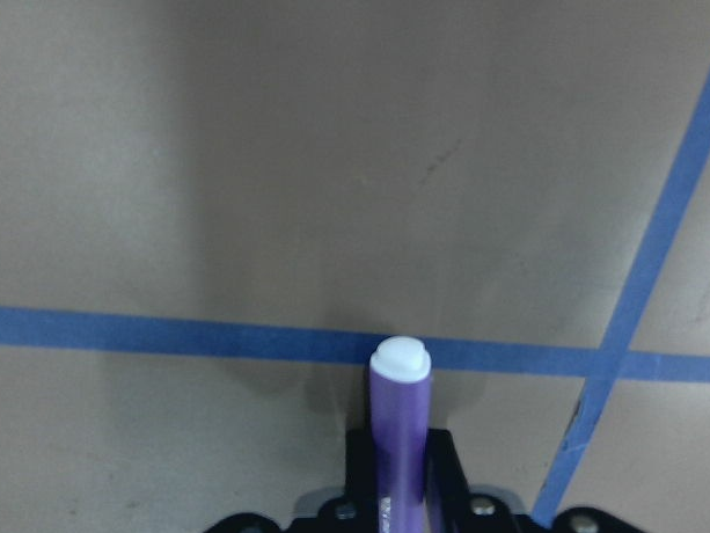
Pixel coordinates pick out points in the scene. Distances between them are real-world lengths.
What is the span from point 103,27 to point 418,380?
0.115 metres

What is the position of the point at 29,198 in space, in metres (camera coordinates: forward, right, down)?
(0.138, -0.082, -0.017)

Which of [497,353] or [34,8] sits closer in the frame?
[34,8]

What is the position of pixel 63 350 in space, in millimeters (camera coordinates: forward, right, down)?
(157, -84, 24)

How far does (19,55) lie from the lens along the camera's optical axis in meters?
0.124

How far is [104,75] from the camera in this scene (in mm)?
129

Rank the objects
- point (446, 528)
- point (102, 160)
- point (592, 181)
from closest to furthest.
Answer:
point (446, 528) < point (102, 160) < point (592, 181)

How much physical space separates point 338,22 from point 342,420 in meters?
0.123

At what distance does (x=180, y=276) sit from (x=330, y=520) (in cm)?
7.9

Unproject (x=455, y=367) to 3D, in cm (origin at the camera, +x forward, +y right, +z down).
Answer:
(18.1, 3.4, 3.4)

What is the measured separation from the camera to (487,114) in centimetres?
14.9

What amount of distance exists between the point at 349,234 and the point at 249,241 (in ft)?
0.093

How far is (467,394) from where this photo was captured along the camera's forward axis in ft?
0.606

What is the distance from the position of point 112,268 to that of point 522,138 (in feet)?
0.394

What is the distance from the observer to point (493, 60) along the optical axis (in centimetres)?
14.3

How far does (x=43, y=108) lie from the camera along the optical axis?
130 mm

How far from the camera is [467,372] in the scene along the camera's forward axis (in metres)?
0.182

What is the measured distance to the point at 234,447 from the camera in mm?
179

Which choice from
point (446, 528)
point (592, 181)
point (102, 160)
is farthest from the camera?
point (592, 181)

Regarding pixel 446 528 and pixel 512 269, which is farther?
pixel 512 269

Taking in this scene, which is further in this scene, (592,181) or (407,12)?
(592,181)

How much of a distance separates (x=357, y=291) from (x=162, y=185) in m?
0.063

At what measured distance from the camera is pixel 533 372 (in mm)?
183
